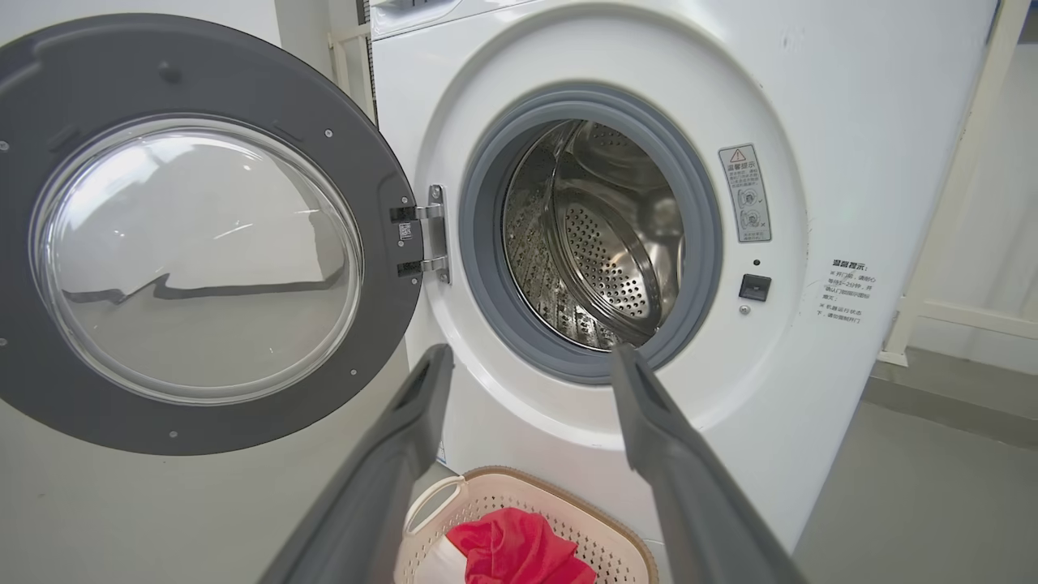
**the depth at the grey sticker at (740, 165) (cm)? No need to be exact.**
33 cm, roughly.

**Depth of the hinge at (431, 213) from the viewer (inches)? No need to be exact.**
22 in or so.

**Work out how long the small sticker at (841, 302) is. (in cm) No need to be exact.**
Roughly 5 cm.

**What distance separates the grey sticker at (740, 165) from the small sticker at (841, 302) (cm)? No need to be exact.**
Looks like 14 cm.

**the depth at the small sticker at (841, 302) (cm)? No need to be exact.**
Roughly 30 cm.

